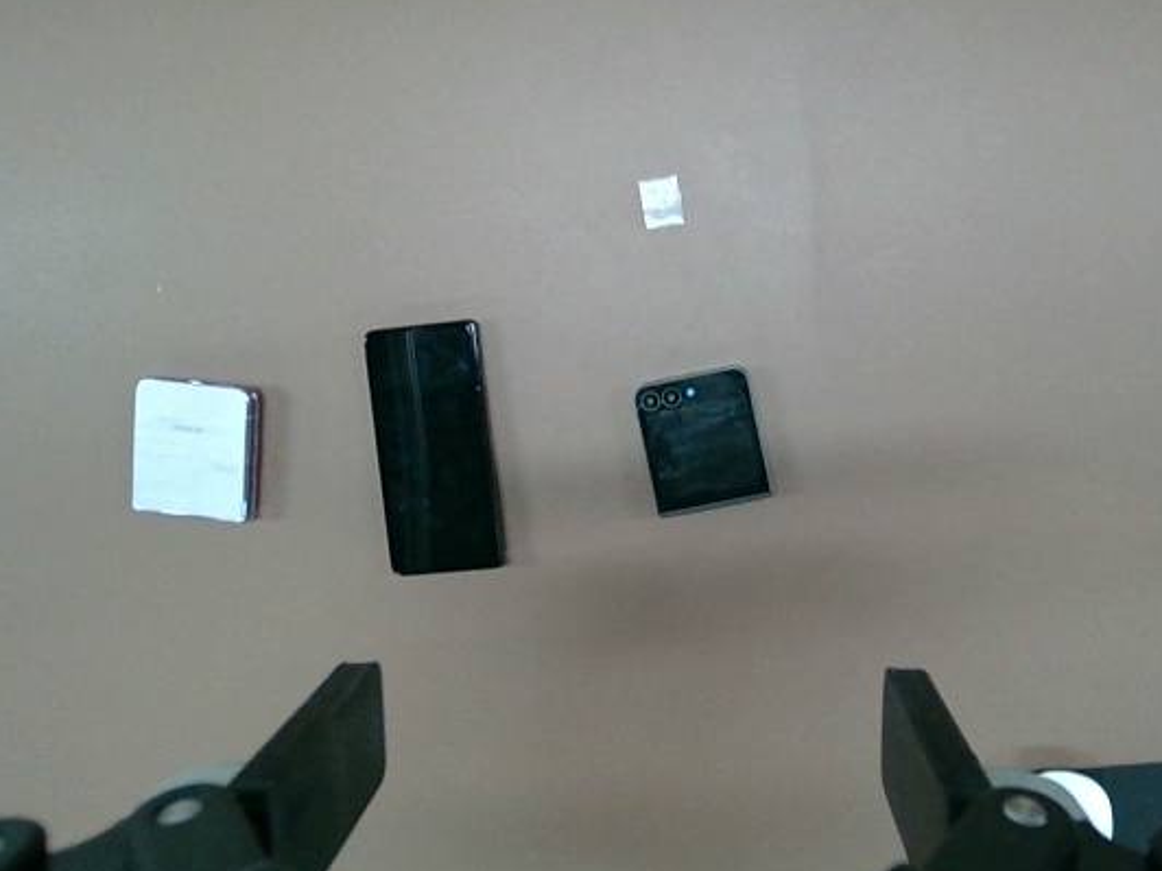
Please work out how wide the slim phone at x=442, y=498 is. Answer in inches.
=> About 2.8 inches.
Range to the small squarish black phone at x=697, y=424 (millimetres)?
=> About 517 millimetres.
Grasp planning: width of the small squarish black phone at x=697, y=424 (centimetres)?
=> About 6.8 centimetres.
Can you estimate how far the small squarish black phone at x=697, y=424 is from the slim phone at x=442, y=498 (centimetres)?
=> About 16.5 centimetres.
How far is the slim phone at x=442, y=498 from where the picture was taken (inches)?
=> About 20.7 inches.
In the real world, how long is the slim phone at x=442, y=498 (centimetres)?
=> About 15.4 centimetres.
